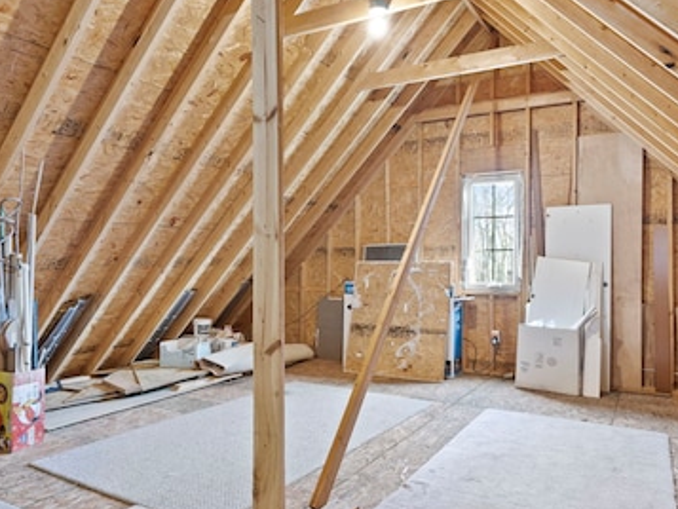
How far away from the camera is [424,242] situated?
19.8ft

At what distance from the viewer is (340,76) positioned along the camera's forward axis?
14.2ft

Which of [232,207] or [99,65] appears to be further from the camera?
[232,207]

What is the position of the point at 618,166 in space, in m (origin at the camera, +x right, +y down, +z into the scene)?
(2.86, -0.90, 4.95)

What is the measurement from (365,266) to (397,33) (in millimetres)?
2534

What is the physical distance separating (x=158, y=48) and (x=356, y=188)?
11.3 feet

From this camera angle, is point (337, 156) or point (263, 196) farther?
point (337, 156)

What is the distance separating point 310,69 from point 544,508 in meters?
3.51

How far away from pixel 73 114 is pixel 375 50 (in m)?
2.53

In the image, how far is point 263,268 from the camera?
226 centimetres

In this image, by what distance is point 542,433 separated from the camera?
3.58 meters

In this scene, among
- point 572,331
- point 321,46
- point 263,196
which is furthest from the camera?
point 572,331

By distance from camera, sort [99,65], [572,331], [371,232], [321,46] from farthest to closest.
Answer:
[371,232] → [572,331] → [321,46] → [99,65]

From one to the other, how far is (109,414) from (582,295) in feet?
14.5

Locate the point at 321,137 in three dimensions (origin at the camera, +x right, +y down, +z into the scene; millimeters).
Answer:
(-137, -1091, 4809)

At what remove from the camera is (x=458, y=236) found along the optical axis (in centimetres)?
581

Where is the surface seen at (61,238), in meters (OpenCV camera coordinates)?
(-2.03, -0.12, 3.99)

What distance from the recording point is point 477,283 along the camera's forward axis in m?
5.73

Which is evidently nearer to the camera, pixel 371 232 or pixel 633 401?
pixel 633 401

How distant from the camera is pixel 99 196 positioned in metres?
3.89

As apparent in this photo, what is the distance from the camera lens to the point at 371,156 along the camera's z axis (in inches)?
245

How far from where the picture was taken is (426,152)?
237 inches

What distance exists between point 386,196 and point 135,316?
3078 mm
